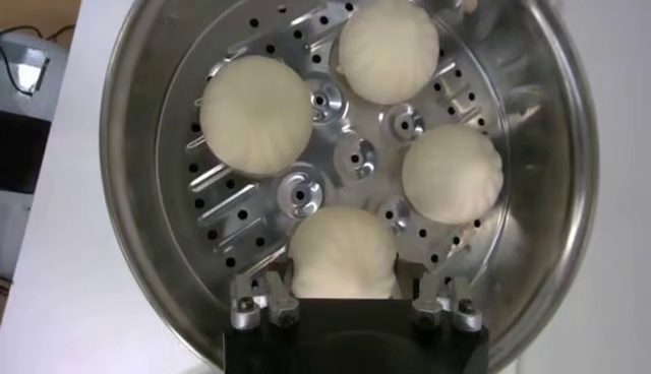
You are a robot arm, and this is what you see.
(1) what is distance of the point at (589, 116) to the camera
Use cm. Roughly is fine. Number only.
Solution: 21
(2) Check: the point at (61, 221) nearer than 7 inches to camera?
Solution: No
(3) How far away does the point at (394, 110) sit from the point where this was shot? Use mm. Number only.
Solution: 262
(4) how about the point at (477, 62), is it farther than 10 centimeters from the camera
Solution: Yes
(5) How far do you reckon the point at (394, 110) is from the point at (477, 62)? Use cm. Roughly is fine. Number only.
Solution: 8
